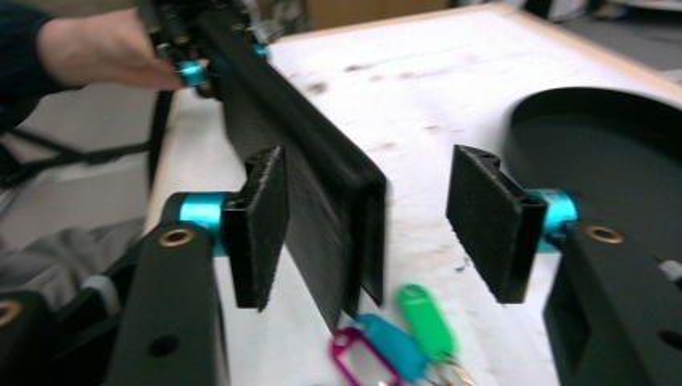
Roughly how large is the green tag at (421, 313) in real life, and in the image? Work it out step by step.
True size ≈ 4.5 cm
Endpoints: (406, 287), (448, 360)
Apparent size = √((448 - 406)² + (360 - 287)²) = 84 px
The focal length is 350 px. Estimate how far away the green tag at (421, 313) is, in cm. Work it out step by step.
Distance = focal length · true size / apparent size = 350 · 4.5 / 84 = 18.8 cm
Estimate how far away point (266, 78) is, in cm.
17.1
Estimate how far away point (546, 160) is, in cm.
29.3
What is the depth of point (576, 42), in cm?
46.9
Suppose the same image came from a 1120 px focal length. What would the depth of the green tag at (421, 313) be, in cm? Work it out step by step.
Distance = focal length · true size / apparent size = 1120 · 4.5 / 84 = 60.0 cm
